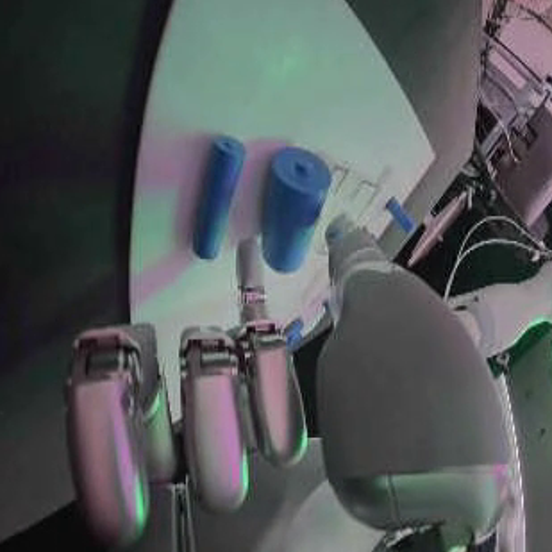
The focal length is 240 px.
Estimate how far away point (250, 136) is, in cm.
10.6
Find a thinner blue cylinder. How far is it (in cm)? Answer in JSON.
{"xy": [218, 195], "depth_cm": 9.7}
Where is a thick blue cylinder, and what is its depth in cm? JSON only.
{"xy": [293, 209], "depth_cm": 12.2}
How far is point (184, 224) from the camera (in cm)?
11.1
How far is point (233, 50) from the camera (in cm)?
7.0
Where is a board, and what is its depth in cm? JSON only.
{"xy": [225, 70], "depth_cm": 7.4}
